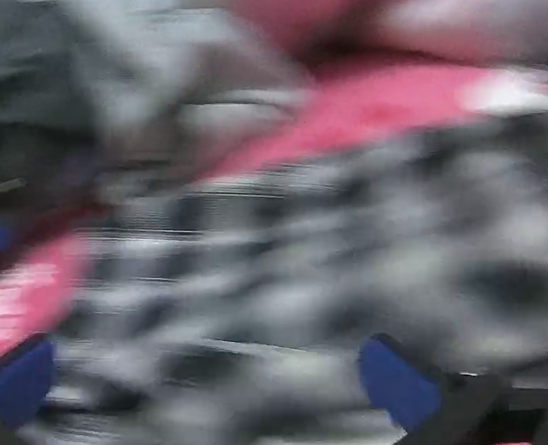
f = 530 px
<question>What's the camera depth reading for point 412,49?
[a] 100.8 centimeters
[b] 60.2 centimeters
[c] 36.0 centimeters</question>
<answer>[b] 60.2 centimeters</answer>
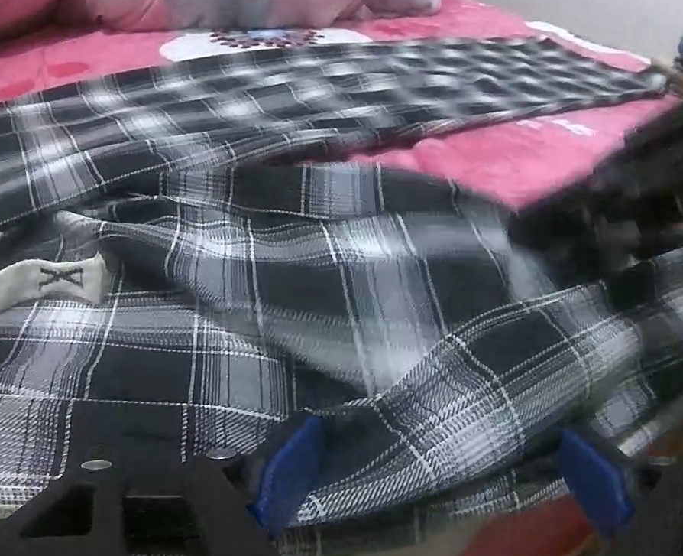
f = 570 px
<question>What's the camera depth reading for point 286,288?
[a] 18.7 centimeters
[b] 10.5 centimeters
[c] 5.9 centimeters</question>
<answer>[a] 18.7 centimeters</answer>
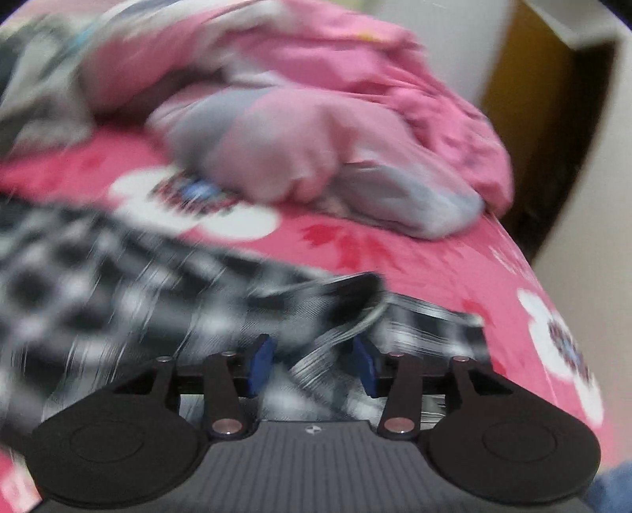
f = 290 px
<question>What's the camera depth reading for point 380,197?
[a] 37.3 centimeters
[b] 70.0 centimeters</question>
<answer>[a] 37.3 centimeters</answer>
